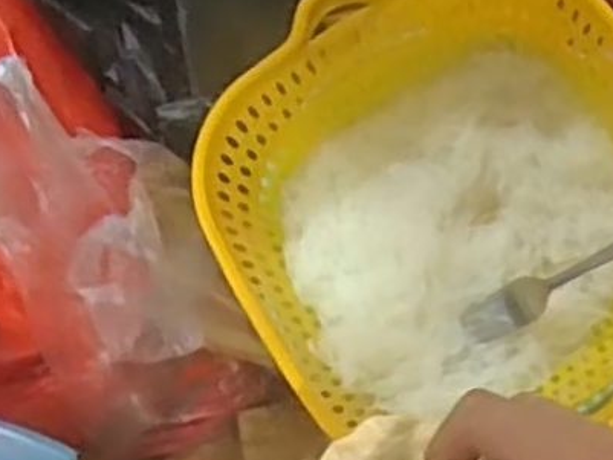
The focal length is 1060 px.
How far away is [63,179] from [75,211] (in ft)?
0.056

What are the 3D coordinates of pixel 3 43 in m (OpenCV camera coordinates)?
(-0.173, -0.107, 0.618)

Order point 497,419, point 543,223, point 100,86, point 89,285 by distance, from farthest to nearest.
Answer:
point 100,86
point 543,223
point 89,285
point 497,419

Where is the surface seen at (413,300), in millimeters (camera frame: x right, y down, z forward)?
(54, 35, 535)

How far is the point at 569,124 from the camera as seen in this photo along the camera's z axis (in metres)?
0.561

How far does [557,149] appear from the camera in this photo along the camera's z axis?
22.17 inches

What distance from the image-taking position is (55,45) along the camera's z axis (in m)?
0.623

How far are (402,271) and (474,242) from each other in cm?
4.1

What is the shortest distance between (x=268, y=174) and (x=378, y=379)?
0.128 m

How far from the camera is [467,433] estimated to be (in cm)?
31.9

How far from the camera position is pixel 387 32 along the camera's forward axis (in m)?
0.545

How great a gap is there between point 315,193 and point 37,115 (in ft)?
0.549

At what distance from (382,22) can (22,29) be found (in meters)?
0.217

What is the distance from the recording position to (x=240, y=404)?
593 mm

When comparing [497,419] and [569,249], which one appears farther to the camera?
[569,249]

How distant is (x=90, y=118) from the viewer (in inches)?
24.82

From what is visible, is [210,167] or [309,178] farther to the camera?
[309,178]

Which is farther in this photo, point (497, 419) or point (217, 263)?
point (217, 263)

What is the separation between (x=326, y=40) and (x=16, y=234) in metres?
0.178

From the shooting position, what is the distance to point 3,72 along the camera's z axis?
45.6 cm

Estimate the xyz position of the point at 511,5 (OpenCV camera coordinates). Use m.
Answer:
(0.106, -0.116, 0.543)

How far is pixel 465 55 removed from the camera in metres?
0.579

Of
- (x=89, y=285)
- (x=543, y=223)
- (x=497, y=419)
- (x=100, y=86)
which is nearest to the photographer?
(x=497, y=419)
